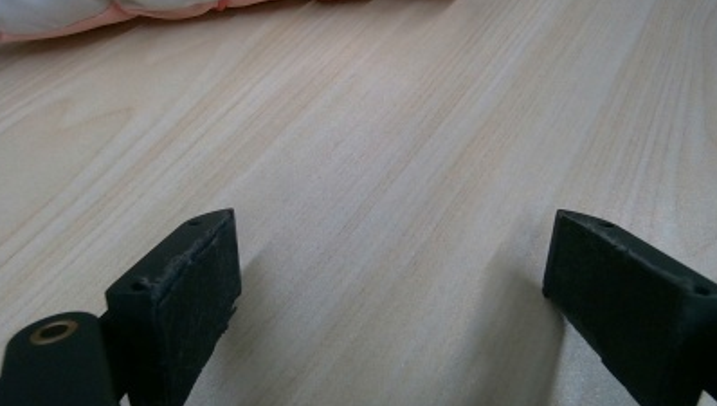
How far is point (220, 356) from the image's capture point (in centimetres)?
9.6

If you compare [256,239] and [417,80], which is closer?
[256,239]

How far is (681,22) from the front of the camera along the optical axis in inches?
6.15

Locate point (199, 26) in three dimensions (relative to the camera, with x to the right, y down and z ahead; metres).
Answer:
(-0.063, -0.069, 0.153)

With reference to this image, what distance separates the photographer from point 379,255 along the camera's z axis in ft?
0.358

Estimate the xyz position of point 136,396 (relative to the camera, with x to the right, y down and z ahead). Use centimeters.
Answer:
(-3.5, 3.0, 6.0)

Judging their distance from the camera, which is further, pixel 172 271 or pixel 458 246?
pixel 458 246

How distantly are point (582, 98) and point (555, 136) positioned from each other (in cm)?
2.1

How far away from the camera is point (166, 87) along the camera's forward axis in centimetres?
13.8

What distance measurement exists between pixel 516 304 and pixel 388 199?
0.045 metres

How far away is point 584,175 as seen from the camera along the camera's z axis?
0.122 metres

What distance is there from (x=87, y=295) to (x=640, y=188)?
163mm

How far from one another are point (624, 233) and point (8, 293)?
0.485 feet

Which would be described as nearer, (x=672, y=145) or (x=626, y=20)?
(x=672, y=145)

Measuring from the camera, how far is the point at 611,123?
131mm

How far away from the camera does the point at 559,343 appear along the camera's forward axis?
0.098 m

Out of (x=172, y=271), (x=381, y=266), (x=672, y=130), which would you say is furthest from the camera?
(x=672, y=130)

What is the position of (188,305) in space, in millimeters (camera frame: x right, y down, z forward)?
(-29, 17, 65)

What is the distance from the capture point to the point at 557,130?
0.130 meters

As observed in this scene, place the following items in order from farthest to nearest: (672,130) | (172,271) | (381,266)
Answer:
(672,130) > (381,266) > (172,271)

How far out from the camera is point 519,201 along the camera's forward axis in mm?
117

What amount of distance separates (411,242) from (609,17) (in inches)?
5.15

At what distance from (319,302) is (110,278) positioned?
0.057 m
